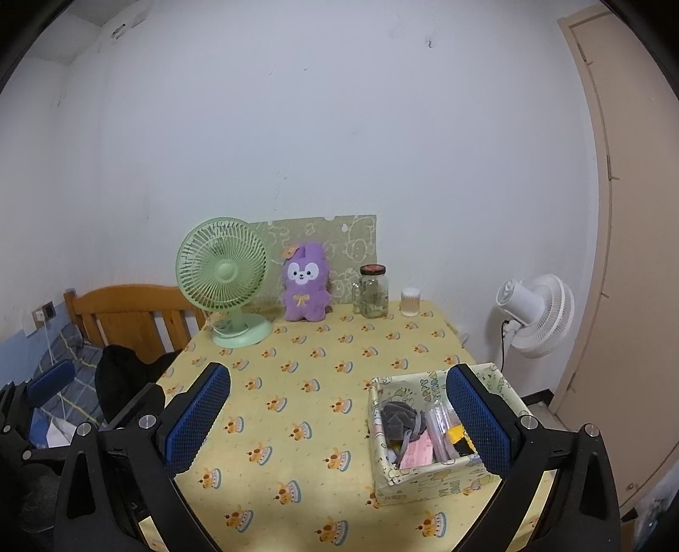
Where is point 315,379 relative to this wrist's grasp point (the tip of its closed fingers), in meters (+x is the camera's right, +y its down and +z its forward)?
(-0.045, 0.137, 0.367)

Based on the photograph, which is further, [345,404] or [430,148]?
[430,148]

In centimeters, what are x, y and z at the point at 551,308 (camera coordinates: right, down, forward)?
(65.8, 5.1, 60.7)

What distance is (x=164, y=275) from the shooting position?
79.9 centimetres

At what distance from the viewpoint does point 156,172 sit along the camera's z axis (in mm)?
675

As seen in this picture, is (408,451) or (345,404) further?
(345,404)

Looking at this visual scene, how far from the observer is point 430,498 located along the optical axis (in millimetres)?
229

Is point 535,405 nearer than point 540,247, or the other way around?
point 540,247

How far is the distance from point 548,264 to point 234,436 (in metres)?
1.154

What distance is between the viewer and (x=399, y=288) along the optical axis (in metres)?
0.828

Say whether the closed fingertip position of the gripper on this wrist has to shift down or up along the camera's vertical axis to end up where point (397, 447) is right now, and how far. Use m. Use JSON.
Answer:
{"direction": "down", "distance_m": 0.175}

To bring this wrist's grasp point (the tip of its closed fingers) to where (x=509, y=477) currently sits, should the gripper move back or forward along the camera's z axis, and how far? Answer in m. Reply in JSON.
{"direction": "back", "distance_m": 0.084}

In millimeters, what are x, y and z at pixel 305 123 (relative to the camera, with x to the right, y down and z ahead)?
(-93, -493, 653)

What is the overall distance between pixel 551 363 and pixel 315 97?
1.526 meters

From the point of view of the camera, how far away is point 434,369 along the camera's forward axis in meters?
0.491

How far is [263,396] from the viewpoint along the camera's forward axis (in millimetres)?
452

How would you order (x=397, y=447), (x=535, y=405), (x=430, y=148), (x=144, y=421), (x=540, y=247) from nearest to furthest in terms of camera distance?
(x=144, y=421), (x=397, y=447), (x=430, y=148), (x=540, y=247), (x=535, y=405)

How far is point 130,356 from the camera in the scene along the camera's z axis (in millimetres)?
725

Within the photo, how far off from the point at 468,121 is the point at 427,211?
0.357m

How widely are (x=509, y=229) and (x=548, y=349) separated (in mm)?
430

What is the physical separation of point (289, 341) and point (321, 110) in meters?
0.664

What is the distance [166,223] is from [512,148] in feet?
4.011

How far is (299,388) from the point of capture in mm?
474

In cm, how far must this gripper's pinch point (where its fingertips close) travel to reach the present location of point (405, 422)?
21.0

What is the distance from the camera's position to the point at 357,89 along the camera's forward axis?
0.614 m

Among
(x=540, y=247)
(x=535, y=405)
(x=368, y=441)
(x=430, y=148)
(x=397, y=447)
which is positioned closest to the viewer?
(x=397, y=447)

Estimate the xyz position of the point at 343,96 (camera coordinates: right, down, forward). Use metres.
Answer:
(0.020, -0.581, 0.622)
